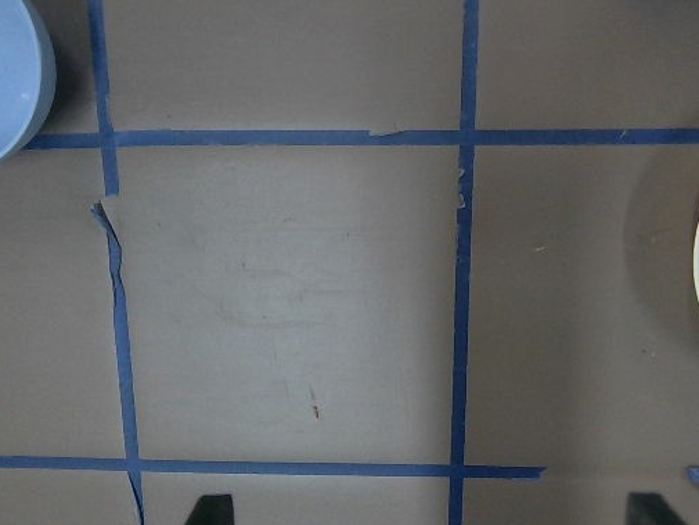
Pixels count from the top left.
Camera-to-pixel [61, 72] range, in cm?

43.3

the depth at pixel [382, 473], in cm?

46.7

Between pixel [591, 391] and pixel [382, 473], what's the distance, in cm?

16.1

What distance is pixel [75, 369] from the camera at, in cm?

47.0

Is the gap between the camera and pixel [591, 391] smaller than 19 cm? Answer yes or no.

no

Give the depth of pixel [169, 486] relative to the camera. (Unit: cm)

48.2

What's the range from the camera to pixel [544, 496], in cm?

46.0

Pixel [56, 21] from pixel [75, 369], distance, in cm?

23.7

